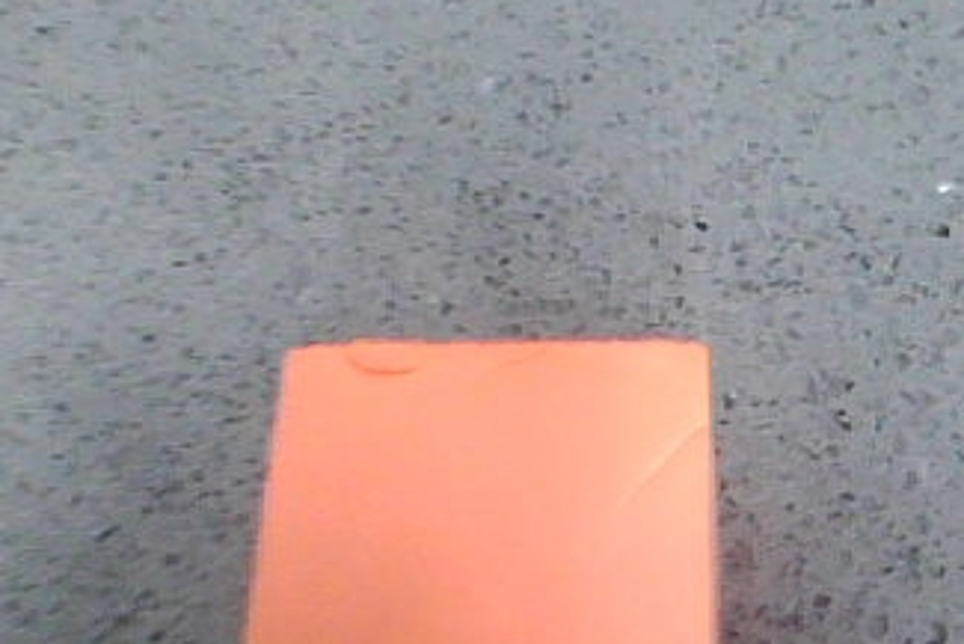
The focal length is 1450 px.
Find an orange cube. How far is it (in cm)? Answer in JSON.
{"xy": [487, 615], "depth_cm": 17.6}
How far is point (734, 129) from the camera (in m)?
0.273
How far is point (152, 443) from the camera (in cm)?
26.6
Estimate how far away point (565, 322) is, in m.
0.262
